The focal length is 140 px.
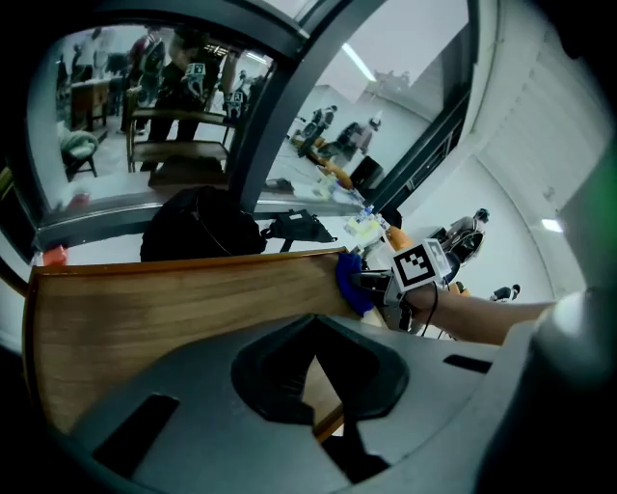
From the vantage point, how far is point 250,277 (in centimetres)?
21.3

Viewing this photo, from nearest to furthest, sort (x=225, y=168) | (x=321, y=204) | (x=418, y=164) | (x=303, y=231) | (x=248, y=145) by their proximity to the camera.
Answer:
(x=248, y=145) → (x=225, y=168) → (x=303, y=231) → (x=321, y=204) → (x=418, y=164)

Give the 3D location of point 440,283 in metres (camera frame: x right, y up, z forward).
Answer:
(0.200, -0.060, 0.181)

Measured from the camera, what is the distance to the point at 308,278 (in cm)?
27.6

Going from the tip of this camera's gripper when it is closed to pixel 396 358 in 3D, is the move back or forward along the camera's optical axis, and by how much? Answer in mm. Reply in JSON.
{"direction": "back", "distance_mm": 65}

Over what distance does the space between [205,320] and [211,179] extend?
0.601 m

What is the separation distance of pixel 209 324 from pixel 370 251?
1.833m

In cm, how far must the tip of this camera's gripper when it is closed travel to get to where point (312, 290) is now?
16.0

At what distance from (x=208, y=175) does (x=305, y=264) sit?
1.934ft

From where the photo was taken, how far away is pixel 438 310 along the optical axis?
0.560 ft

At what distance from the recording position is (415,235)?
246.5 centimetres

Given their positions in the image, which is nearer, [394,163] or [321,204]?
[321,204]

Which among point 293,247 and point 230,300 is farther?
point 293,247

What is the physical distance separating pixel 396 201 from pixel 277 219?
7.611ft

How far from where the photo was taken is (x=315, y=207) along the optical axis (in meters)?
1.016

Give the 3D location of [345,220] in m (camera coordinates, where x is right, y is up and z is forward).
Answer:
(0.307, 0.224, 1.305)

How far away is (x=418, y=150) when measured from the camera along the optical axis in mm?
1243

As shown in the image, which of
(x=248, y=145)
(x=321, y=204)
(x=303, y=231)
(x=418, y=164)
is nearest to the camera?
(x=248, y=145)

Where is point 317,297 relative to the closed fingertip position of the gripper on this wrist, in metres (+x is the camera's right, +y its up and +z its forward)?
(0.002, -0.046, 0.153)

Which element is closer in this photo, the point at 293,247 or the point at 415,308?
the point at 415,308

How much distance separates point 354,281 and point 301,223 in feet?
1.698

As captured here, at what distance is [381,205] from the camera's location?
5.594 ft

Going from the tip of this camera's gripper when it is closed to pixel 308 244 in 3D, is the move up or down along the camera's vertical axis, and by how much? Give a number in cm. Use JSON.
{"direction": "up", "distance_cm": 5.5}

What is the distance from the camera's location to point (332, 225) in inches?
43.49

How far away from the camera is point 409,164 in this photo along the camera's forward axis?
136.3cm

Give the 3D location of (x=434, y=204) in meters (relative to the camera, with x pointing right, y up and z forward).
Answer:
(2.127, 0.712, 2.050)

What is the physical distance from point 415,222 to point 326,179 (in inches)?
79.38
